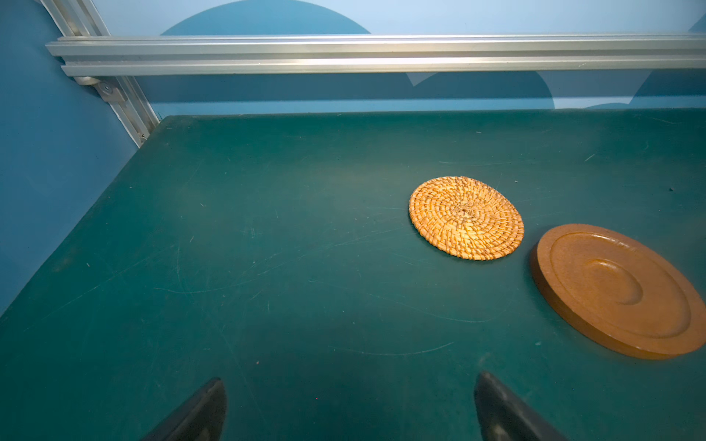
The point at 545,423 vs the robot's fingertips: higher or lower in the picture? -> lower
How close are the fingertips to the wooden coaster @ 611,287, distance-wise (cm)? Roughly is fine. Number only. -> 22
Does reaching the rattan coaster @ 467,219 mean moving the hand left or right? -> right
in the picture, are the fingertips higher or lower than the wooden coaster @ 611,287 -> lower
